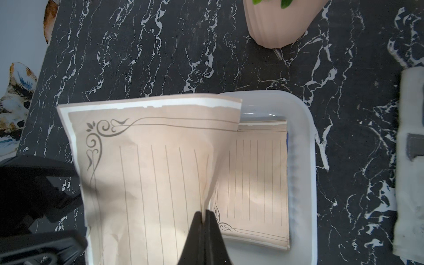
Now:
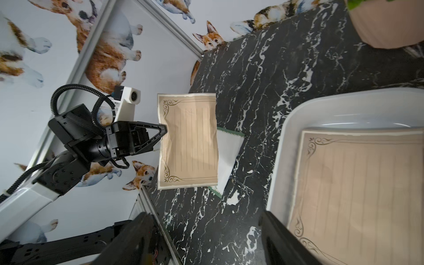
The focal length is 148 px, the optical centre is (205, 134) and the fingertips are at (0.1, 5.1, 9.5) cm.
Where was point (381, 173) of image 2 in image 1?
[265, 155]
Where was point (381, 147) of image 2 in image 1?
[264, 135]
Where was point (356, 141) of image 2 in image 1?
[250, 130]
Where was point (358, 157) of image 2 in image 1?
[252, 143]
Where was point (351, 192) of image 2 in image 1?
[249, 173]
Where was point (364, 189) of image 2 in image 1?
[257, 169]
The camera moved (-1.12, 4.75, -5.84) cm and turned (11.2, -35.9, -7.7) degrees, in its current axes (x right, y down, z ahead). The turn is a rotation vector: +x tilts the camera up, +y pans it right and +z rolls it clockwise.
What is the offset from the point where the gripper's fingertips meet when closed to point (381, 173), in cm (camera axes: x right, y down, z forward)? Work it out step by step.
Match in image 1: (265, 155)
Lens distortion: small
Corrected for the turn = (265, 155) rotated by (-11.2, 35.9, 7.7) degrees = (446, 241)
Parallax in y = 241 - 173 = 68 px
Pixels from centre = 241 - 134 = 107 px
Depth = (focal length * move down - pixels from centre * move ahead) / parallax = (148 * 4.75 - 107 * (-5.84)) / 68 = (703 - (-624.88)) / 68 = 1327.88 / 68 = 19.5 cm
Right of the camera ≈ 23.2 cm
Down from the camera ≈ 4.8 cm
From the fingertips = (right, down, depth) - fingertips = (23.2, 4.8, 19.5) - (0.1, 5.1, 9.5) = (23.1, -0.3, 10.0) cm
Is that point where the fingertips would close? no
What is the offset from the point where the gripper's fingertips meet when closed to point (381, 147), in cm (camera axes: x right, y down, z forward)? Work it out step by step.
Match in image 1: (264, 135)
Lens distortion: small
Corrected for the turn = (264, 135) rotated by (-11.2, 35.9, 7.7) degrees = (441, 202)
Parallax in x = 441 - 381 = 60 px
Pixels from centre = 441 - 205 = 236 px
Depth = (focal length * move right - pixels from centre * move ahead) / parallax = (148 * (-1.12) - 236 * (-5.84)) / 60 = (-165.76 - (-1378.24)) / 60 = 1212.48 / 60 = 20.2 cm
Right of the camera = (x - centre x) * depth / focal length = (381 - 205) * 20.2 / 148 = 24.0 cm
Down from the camera = (y - centre y) * depth / focal length = (147 - 134) * 20.2 / 148 = 1.8 cm
From the fingertips = (right, down, depth) - fingertips = (24.0, 1.8, 20.2) - (0.1, 5.1, 9.5) = (23.9, -3.3, 10.7) cm
Is that point where the fingertips would close? no
